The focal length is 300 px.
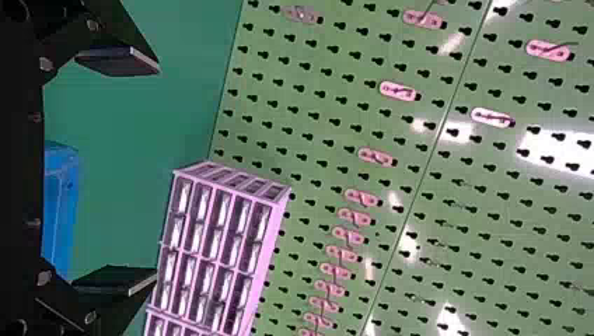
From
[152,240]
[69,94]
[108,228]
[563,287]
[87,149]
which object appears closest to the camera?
[69,94]

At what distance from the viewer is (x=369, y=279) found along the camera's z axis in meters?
0.732

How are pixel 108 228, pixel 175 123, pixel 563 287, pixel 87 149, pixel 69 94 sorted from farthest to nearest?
1. pixel 563 287
2. pixel 175 123
3. pixel 108 228
4. pixel 87 149
5. pixel 69 94

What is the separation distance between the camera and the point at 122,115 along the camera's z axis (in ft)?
1.364

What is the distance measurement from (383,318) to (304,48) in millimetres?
672

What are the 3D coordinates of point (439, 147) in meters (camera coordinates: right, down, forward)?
(0.309, -0.048, 0.652)

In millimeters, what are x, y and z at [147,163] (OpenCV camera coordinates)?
(-250, -12, 508)

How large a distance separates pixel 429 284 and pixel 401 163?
0.302m

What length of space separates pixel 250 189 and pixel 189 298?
0.890 feet

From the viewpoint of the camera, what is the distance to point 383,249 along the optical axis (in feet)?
2.350

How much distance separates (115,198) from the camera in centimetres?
45.3

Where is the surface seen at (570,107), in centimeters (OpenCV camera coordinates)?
(54.6, -12.5, 59.6)

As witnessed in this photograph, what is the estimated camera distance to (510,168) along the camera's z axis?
635 millimetres

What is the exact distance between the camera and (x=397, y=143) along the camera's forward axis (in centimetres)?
65.9

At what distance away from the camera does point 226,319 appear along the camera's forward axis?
25.30 inches

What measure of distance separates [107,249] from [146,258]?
14.4 centimetres

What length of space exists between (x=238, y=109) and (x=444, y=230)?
549 millimetres

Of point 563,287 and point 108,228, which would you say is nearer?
point 108,228

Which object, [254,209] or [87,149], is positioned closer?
[87,149]

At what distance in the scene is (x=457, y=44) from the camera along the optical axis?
61.1cm

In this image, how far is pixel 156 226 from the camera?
1.972ft

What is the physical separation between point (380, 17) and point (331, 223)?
0.465m

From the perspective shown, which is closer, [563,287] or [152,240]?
[152,240]
